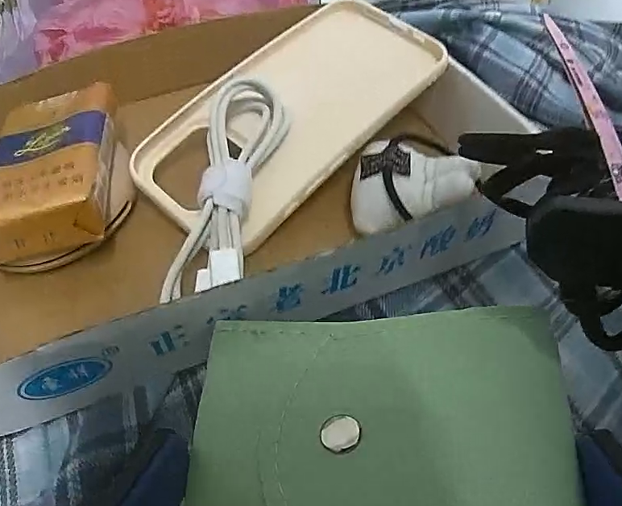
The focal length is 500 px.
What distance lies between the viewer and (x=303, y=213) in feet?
0.673

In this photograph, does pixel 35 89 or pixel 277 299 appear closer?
pixel 277 299

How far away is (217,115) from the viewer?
0.191m

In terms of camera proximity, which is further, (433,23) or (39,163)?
(433,23)

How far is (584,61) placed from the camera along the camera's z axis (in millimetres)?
264

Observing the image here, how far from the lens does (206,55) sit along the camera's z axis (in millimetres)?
266

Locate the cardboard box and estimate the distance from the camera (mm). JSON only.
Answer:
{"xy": [253, 313], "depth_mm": 148}

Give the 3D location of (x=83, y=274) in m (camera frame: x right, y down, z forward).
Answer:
(-0.092, 0.007, 0.185)

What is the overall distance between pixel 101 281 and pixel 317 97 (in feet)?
0.396

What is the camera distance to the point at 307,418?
0.116 meters

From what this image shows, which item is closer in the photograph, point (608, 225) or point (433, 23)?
point (608, 225)

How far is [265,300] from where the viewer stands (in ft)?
0.476

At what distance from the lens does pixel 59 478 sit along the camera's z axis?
121 millimetres

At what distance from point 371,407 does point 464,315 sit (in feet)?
0.115

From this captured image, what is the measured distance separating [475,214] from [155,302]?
11.8 centimetres

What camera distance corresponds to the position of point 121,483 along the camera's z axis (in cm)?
8.7

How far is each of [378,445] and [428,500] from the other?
0.018 meters

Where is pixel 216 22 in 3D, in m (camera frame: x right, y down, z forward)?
(-0.056, -0.129, 0.255)
